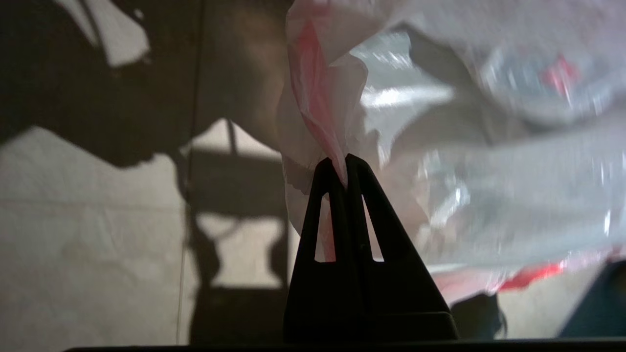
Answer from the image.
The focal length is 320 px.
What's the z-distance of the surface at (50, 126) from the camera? about 31.1 centimeters
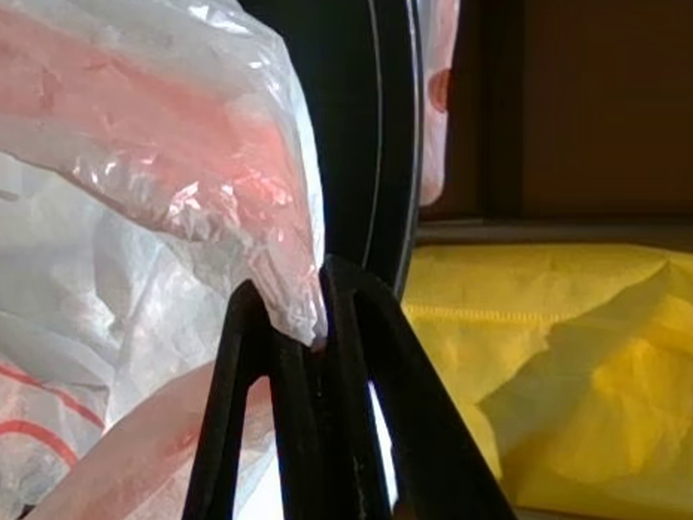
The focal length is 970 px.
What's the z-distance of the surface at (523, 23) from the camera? about 112.7 centimeters
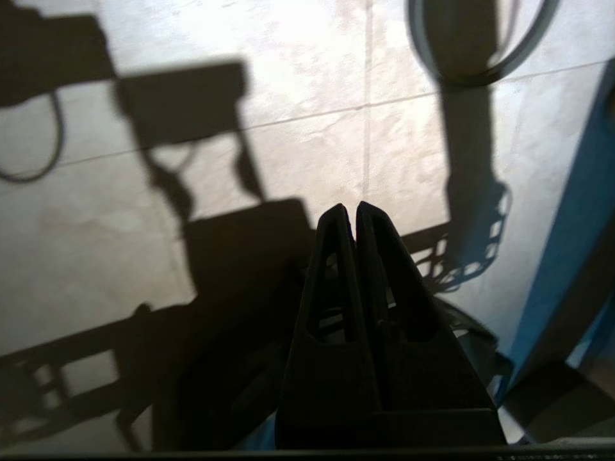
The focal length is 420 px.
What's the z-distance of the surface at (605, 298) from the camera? about 118.2 centimeters
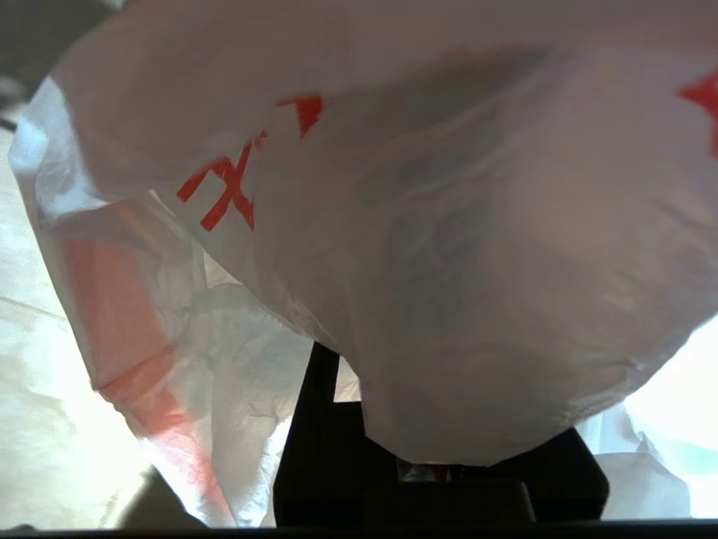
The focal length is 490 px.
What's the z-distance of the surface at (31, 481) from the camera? about 42.1 centimeters
